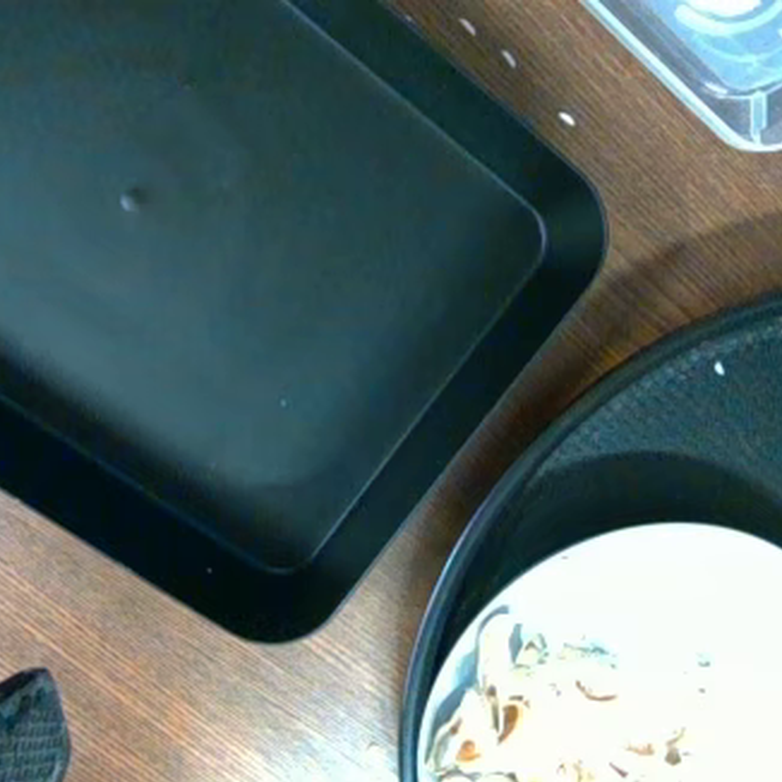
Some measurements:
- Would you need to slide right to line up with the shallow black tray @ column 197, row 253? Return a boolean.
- False
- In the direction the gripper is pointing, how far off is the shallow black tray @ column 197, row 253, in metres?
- 0.200 m more.
